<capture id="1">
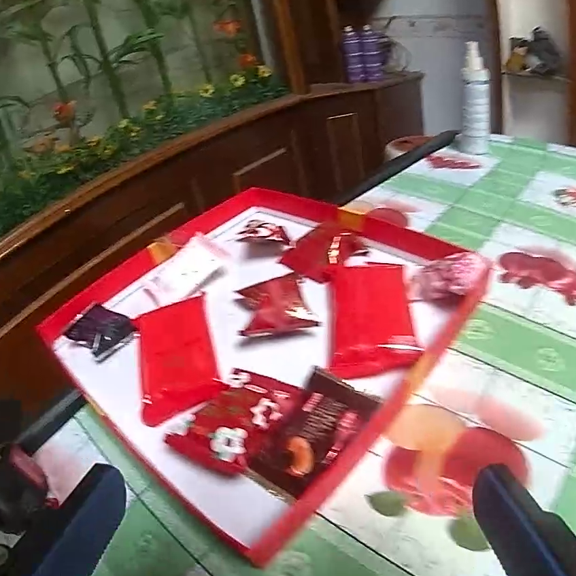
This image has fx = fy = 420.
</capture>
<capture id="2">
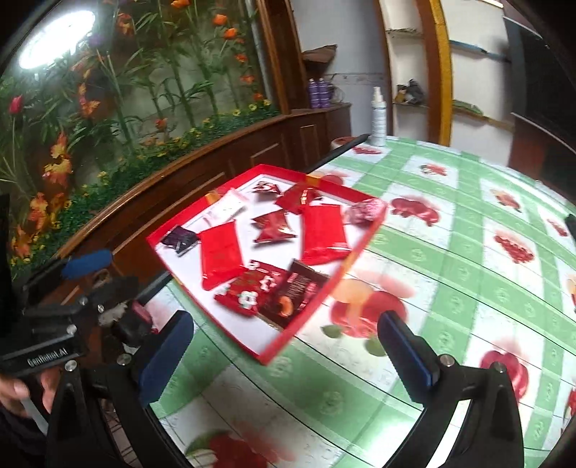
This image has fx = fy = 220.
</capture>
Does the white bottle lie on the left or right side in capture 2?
right

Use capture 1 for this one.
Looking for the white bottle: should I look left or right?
right

